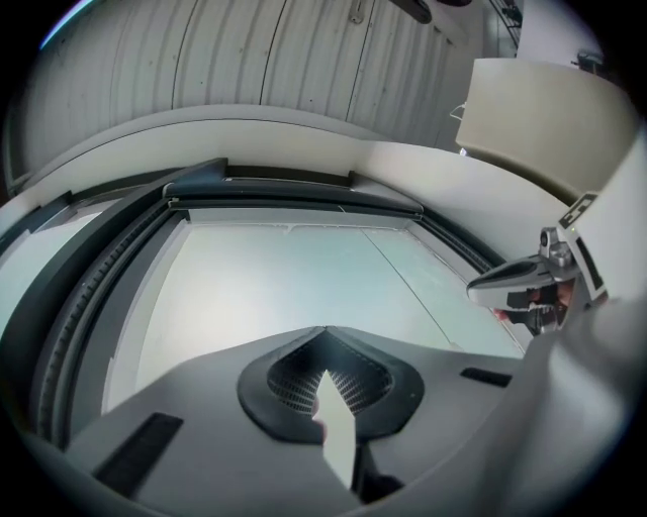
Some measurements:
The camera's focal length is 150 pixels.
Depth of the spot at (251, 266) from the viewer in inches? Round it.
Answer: 10
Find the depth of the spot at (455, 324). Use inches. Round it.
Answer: 9
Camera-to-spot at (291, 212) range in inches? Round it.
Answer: 16
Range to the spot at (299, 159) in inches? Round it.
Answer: 36
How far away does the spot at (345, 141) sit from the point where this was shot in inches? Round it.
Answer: 36
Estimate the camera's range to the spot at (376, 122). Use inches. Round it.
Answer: 42
